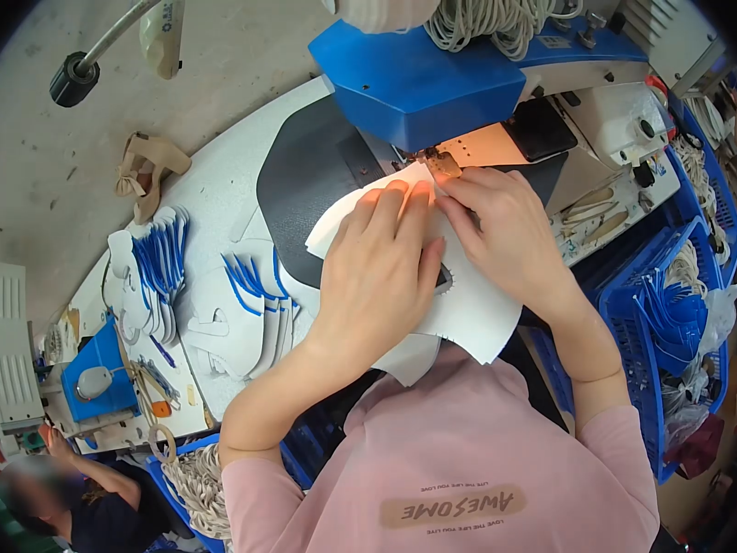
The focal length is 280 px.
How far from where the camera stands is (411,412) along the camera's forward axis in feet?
1.056

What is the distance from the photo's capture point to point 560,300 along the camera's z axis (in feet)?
0.591

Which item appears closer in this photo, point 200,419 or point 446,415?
point 446,415

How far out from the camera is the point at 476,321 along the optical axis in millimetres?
220

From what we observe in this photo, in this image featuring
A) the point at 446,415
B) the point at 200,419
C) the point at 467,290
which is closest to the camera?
the point at 467,290

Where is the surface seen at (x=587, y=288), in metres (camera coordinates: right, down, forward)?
(0.553, 0.024, 0.555)

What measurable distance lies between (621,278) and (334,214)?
682 mm

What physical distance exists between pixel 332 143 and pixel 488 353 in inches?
9.39

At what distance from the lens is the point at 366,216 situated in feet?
0.649

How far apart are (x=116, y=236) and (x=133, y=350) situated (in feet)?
0.974

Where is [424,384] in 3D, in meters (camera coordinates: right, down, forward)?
(0.082, 0.158, 0.388)

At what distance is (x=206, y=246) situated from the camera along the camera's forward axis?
46.8cm

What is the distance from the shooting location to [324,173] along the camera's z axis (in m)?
0.253

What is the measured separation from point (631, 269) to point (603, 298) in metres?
0.132

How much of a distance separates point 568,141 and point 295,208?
288mm

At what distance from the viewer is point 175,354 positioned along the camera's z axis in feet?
1.543

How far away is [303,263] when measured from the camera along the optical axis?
0.811 ft

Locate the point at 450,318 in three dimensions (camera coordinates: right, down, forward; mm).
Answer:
(67, 34, 224)

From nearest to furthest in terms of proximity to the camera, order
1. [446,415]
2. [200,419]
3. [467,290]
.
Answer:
[467,290]
[446,415]
[200,419]

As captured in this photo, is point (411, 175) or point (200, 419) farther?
point (200, 419)

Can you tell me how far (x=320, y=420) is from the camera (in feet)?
2.493

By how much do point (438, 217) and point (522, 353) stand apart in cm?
46.1

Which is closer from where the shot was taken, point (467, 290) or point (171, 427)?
point (467, 290)
